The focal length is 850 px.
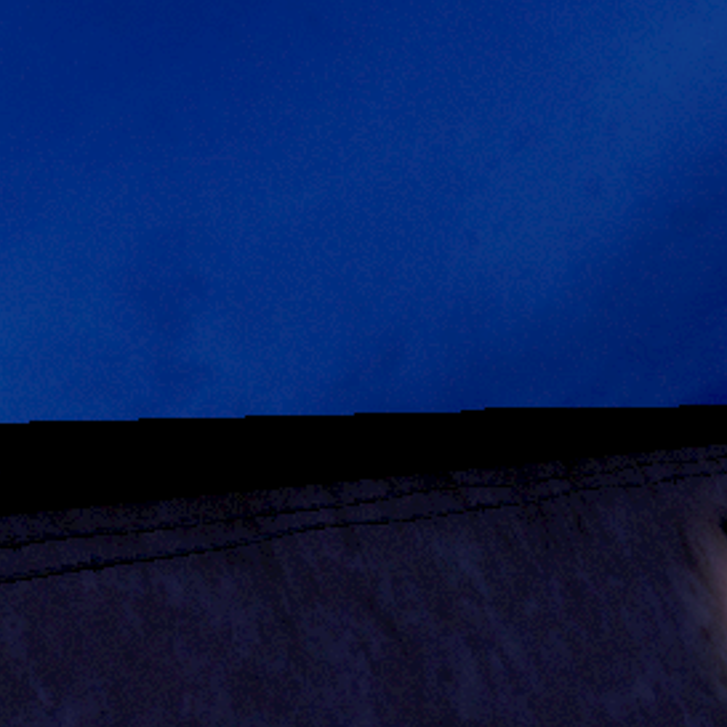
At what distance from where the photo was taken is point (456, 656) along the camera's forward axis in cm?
324

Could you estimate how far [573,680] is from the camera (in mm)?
3646

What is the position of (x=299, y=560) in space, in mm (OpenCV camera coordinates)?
(-234, 723, 2987)

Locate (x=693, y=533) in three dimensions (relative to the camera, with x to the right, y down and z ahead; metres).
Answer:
(1.87, 1.04, 5.19)

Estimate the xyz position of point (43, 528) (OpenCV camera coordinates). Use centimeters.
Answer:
(-95, 50, 237)

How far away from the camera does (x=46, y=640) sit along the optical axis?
7.11 feet

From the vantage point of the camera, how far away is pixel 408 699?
116 inches

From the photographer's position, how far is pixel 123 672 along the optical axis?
227 centimetres

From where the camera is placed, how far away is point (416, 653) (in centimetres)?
311

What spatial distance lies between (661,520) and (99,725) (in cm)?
374

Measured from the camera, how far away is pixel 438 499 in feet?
12.3

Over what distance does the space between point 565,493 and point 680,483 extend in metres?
1.34

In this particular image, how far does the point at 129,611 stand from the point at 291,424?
107 cm

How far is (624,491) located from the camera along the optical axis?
4926mm

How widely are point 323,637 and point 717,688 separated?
2.53 metres

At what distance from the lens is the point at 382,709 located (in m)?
2.84

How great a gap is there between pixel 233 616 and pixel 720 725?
9.19ft
